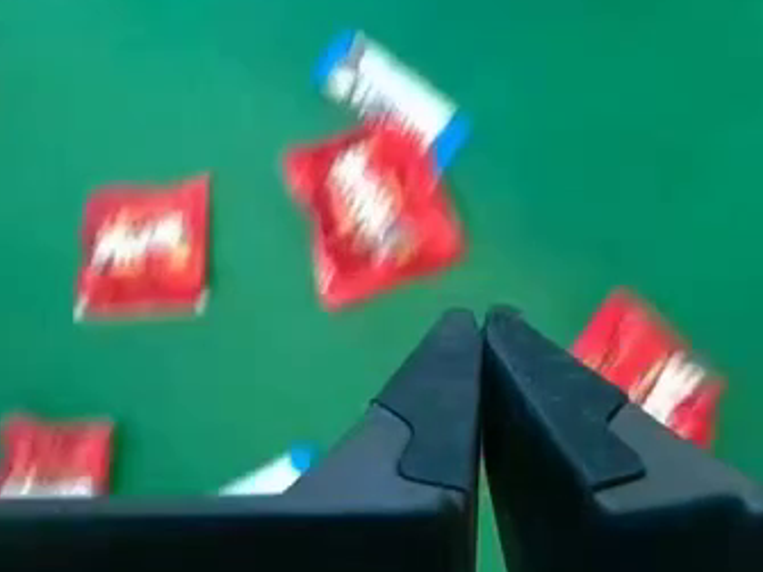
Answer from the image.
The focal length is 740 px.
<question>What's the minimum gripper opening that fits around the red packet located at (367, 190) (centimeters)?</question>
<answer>6.7</answer>
